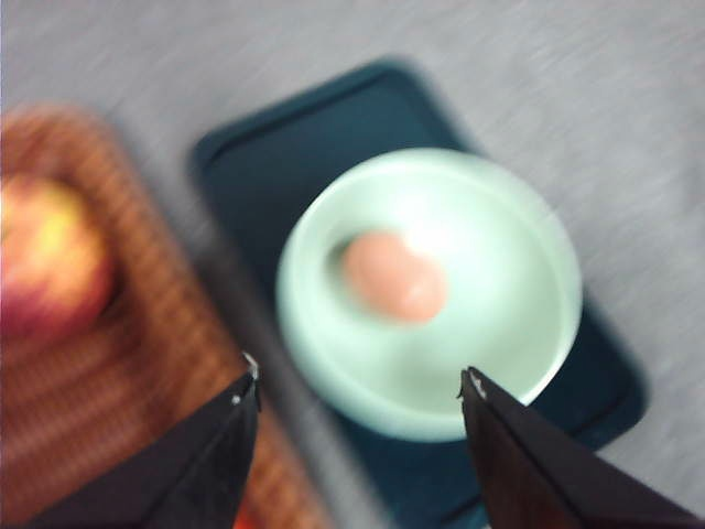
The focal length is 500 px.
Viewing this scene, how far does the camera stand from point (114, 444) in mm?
249

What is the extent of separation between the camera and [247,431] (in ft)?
0.368

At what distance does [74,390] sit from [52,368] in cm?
1.7

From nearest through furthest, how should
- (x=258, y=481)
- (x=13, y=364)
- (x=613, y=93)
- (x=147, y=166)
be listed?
(x=258, y=481) < (x=13, y=364) < (x=147, y=166) < (x=613, y=93)

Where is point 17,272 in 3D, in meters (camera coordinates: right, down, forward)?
(-0.142, 0.004, 0.204)

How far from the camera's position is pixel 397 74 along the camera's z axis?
33.7cm

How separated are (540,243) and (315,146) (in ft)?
0.495

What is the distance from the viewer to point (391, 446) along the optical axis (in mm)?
266

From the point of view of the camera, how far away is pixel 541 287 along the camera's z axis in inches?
10.15

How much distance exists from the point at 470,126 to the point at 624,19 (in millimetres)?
158

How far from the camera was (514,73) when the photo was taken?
35.2cm

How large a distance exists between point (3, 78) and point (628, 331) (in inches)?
16.51

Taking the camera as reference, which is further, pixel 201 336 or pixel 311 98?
pixel 311 98

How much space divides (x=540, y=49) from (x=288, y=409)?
300 millimetres

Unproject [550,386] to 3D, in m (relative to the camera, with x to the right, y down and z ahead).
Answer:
(0.103, 0.069, 0.283)

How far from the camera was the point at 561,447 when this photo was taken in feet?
0.295

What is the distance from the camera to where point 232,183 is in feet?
1.002

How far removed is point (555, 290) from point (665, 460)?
12.3 cm

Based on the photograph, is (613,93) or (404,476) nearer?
(404,476)

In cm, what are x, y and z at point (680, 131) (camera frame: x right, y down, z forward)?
(21.7, -9.1, 34.8)

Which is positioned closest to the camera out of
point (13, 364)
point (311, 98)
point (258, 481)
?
point (258, 481)

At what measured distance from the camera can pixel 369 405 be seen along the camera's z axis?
220 mm
